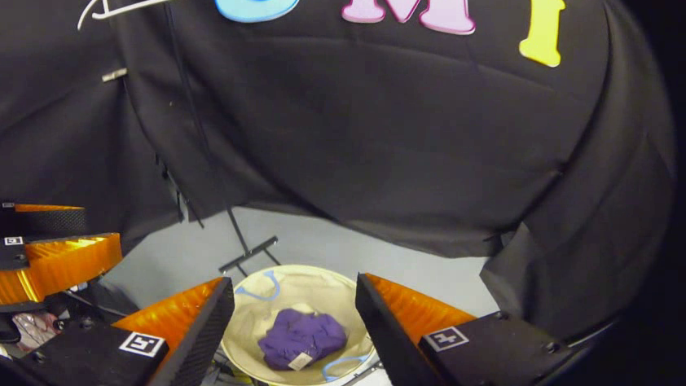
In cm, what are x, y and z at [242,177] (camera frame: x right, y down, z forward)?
(-41.9, -6.7, 103.4)

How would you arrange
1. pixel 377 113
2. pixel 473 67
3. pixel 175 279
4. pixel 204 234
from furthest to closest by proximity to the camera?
1. pixel 204 234
2. pixel 175 279
3. pixel 377 113
4. pixel 473 67

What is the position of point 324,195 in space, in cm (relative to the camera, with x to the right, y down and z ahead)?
(-7.0, 0.9, 101.6)

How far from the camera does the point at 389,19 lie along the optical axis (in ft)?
1.657

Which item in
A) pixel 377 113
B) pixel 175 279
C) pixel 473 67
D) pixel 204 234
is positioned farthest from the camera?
pixel 204 234

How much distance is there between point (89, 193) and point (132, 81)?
22.29 inches

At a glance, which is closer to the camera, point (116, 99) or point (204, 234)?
point (116, 99)

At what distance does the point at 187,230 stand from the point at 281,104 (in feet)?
2.752

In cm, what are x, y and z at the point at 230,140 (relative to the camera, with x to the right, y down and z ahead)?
(-41.8, -22.0, 89.0)

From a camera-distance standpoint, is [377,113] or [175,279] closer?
[377,113]

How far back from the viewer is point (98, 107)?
60.9 centimetres

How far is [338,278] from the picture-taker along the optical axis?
590 millimetres

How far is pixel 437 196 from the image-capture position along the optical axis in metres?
0.927

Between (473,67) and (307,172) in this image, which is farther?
(307,172)

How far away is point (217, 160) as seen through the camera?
3.211ft

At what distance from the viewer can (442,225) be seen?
1049 mm

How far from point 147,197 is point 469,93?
1.390 metres

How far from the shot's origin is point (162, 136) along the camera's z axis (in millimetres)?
880

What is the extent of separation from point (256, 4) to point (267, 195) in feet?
2.821

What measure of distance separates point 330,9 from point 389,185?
0.666m

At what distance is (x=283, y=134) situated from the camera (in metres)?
0.830

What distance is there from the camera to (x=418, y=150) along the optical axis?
793mm

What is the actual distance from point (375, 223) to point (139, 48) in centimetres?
124.1
